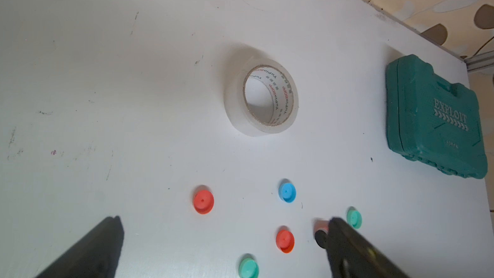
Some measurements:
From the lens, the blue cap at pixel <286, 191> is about 315 mm away.
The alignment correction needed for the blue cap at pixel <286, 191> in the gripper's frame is 93 mm right and 157 mm down.
